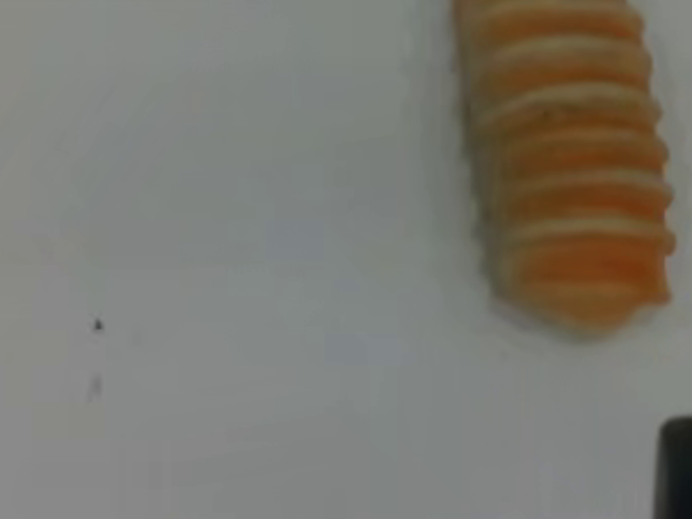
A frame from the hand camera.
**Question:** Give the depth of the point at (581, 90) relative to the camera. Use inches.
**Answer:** 17.4 in

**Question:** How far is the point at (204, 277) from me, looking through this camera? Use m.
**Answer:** 0.467 m

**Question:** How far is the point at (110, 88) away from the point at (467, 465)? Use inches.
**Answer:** 7.1 in

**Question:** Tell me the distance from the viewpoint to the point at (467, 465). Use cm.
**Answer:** 44.1 cm

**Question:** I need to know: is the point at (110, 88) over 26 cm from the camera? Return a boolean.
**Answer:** True

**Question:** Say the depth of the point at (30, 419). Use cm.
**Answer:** 45.3 cm

